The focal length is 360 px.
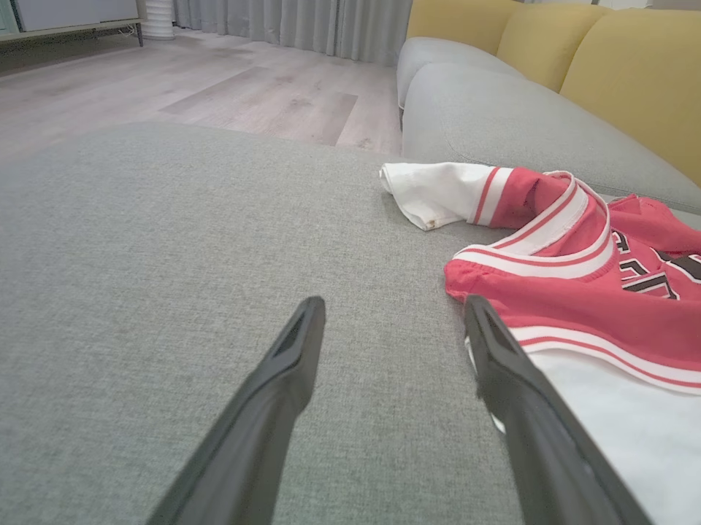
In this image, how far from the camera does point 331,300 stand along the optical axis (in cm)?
20.0

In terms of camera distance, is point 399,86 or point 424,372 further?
point 399,86

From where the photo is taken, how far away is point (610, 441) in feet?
0.465

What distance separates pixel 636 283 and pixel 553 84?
1.585m

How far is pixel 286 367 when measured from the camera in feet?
0.262

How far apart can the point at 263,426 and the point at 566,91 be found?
1686mm

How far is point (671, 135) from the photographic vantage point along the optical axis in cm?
76.0

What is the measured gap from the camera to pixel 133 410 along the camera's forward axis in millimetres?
149

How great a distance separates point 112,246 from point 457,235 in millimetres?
222

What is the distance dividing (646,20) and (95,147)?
1.417 m

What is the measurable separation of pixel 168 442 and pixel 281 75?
2.545m

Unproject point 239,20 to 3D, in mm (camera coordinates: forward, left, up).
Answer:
(3284, 962, 2125)

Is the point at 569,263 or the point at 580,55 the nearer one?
the point at 569,263

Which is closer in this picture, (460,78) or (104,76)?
(460,78)

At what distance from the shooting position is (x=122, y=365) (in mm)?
163

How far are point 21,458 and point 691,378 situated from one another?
30.0 centimetres

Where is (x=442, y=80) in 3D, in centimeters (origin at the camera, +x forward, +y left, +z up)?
(105.5, -27.6, 54.4)

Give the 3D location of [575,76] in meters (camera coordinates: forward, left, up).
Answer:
(1.281, -0.858, 0.719)

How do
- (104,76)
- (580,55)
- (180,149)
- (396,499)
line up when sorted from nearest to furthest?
1. (396,499)
2. (180,149)
3. (580,55)
4. (104,76)

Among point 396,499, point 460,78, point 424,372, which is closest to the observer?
point 396,499

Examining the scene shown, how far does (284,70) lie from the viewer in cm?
248.9

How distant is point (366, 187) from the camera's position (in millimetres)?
315

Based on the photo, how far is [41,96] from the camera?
4.928ft
